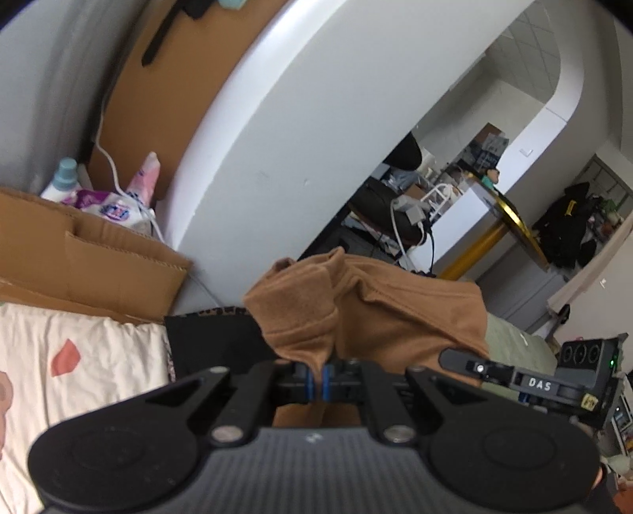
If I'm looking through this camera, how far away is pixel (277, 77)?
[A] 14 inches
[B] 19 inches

A

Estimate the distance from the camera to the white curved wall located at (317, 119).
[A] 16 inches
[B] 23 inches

A

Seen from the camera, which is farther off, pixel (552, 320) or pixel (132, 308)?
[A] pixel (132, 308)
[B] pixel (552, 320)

B

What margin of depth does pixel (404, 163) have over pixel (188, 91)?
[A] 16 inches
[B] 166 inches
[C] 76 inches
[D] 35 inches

A

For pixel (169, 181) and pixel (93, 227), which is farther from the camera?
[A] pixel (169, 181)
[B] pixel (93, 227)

A

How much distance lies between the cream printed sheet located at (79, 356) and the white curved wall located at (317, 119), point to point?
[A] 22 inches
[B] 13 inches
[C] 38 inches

A

